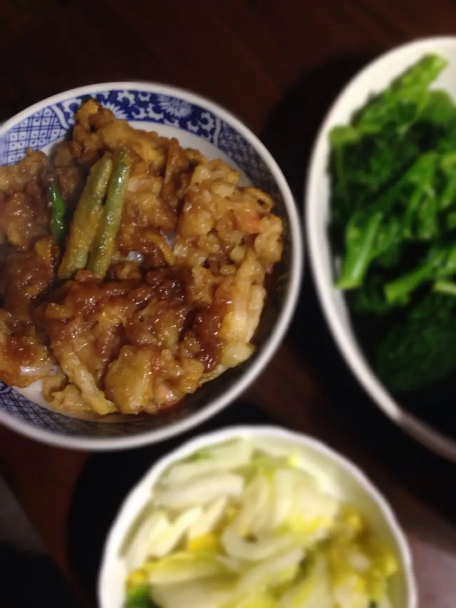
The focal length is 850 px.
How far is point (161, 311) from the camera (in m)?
0.383
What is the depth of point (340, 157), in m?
0.396
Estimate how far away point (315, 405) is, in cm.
40.8
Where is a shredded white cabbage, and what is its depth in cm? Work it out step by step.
Position in the image: (254, 536)
Endpoints: (143, 521), (394, 557)
Size in pixels = √((394 - 143)² + (557 - 521)²) = 254 px
Real size ≈ 11.5 cm
Distance from the camera = focal length × real size / size in pixels = 850 × 11.5 / 254 = 38.5 cm
